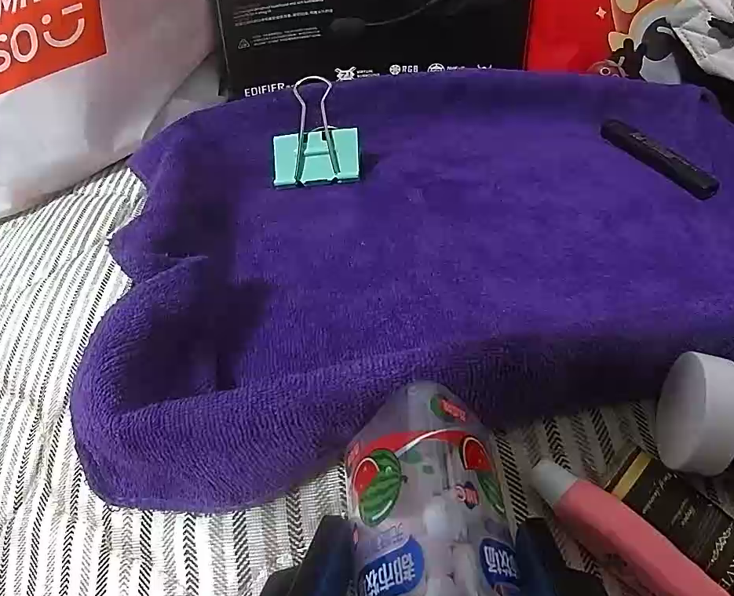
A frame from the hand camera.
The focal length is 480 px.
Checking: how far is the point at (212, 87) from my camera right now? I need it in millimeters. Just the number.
314
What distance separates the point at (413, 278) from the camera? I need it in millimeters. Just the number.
178
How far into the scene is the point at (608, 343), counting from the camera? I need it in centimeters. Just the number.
11
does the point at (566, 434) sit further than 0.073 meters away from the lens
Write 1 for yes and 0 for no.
1
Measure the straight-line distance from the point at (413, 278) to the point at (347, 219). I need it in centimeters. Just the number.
5
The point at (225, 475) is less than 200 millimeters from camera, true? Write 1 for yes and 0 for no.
1
